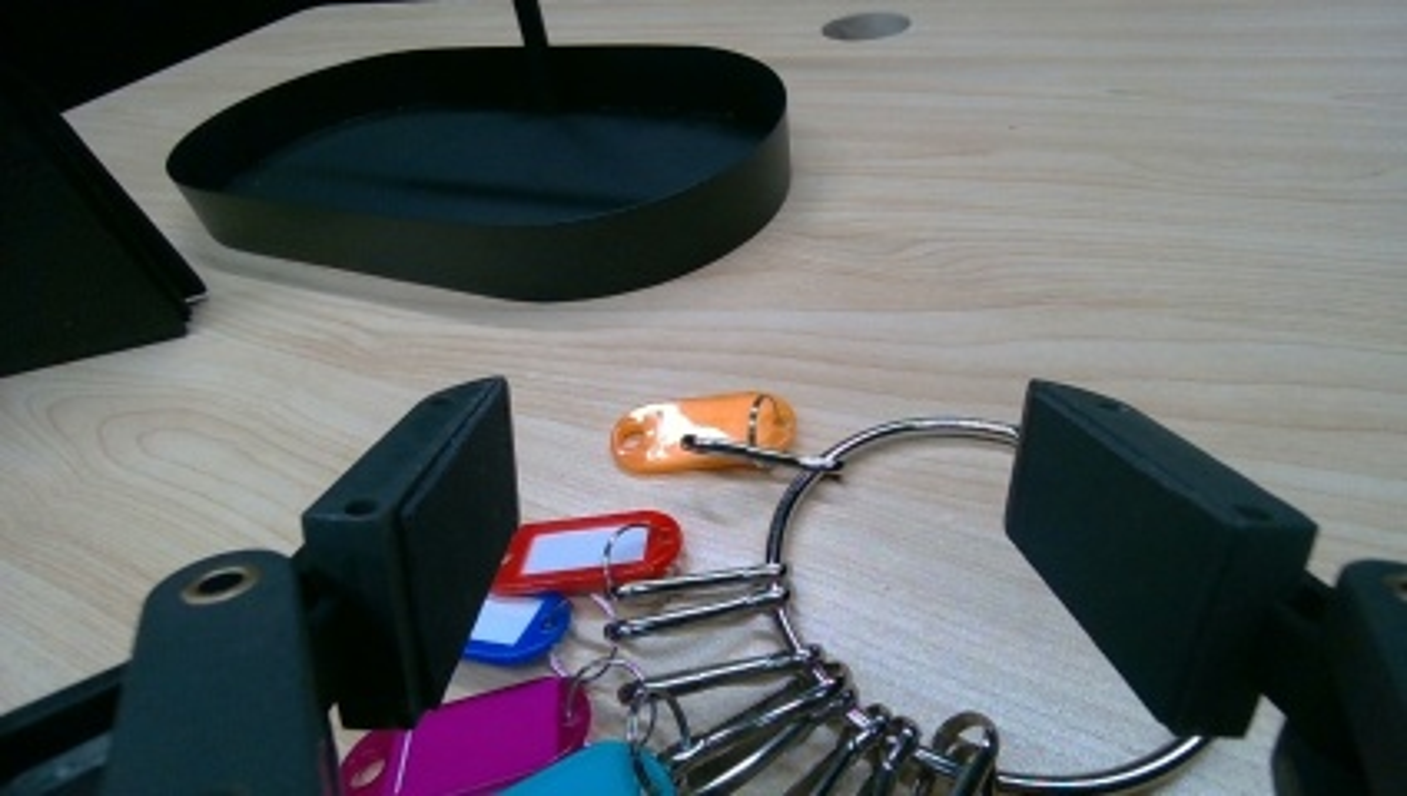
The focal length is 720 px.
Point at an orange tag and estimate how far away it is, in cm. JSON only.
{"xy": [748, 419], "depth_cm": 18.0}
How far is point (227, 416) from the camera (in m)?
0.225
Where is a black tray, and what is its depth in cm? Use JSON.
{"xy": [509, 174], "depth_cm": 32.4}
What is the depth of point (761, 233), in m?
0.259
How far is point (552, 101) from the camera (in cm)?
36.0
